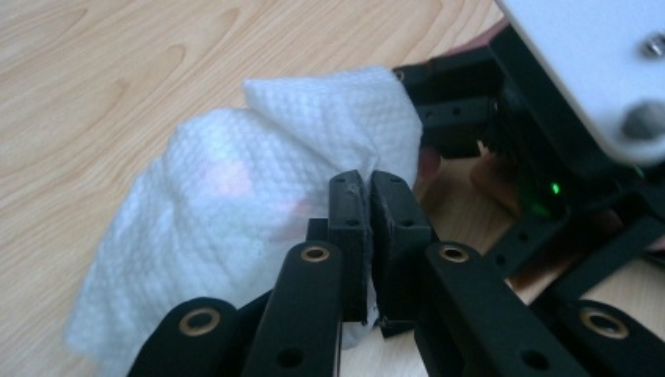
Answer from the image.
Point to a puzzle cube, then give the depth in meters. Puzzle cube not visible
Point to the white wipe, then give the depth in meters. (234, 195), 0.108 m
